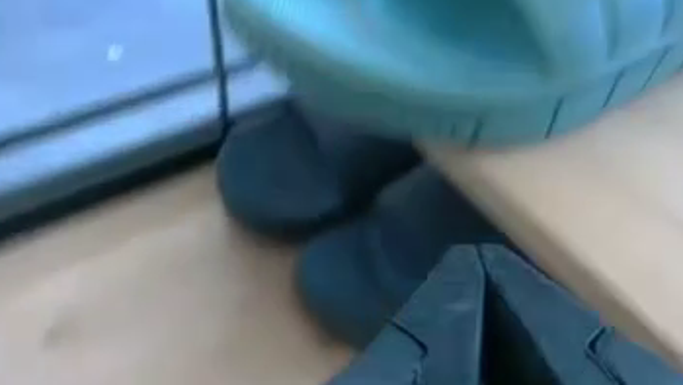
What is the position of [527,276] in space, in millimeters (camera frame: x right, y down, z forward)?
(27, 12, 90)

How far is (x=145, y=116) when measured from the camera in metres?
1.685

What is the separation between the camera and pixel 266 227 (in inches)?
13.06

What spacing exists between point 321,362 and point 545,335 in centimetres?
23.4

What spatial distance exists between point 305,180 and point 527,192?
16.9 centimetres

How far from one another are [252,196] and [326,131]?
55 mm

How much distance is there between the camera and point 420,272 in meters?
0.300

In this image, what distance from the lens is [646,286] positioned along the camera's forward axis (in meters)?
0.163

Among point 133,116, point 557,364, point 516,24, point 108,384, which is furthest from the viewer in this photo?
point 133,116

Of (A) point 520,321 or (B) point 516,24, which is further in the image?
(B) point 516,24

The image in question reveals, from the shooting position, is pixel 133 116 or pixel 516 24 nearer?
pixel 516 24

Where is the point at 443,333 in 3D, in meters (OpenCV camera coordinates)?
(0.012, 0.016, 0.073)

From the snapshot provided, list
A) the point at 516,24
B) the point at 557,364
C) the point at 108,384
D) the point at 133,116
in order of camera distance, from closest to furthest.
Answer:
the point at 557,364 → the point at 516,24 → the point at 108,384 → the point at 133,116

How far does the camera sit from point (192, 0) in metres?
2.151

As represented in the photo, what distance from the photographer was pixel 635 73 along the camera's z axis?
8.01 inches

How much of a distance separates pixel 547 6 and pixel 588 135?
0.058 m

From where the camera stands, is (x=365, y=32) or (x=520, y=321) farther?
(x=365, y=32)

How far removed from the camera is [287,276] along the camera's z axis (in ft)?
1.088

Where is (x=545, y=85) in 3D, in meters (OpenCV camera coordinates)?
(0.059, -0.031, 0.177)

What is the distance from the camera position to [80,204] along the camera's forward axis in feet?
1.170

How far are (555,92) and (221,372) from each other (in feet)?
0.632

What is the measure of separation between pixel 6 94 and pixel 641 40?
1.814 meters

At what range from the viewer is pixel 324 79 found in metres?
0.187
